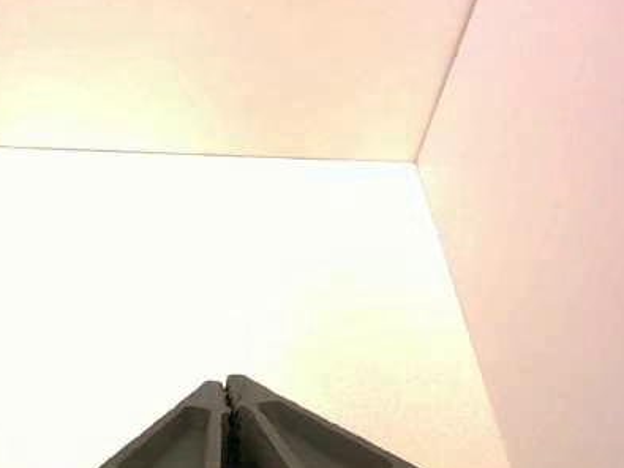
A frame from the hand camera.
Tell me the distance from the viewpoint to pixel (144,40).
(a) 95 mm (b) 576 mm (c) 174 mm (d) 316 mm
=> (b) 576 mm
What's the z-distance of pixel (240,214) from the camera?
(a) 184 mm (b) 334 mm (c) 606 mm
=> (c) 606 mm
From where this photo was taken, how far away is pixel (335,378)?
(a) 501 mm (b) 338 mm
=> (a) 501 mm
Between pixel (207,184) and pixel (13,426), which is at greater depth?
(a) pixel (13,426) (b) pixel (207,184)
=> (b) pixel (207,184)
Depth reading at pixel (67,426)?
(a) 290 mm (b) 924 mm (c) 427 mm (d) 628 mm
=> (c) 427 mm
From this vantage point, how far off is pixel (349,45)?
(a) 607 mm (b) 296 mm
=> (a) 607 mm
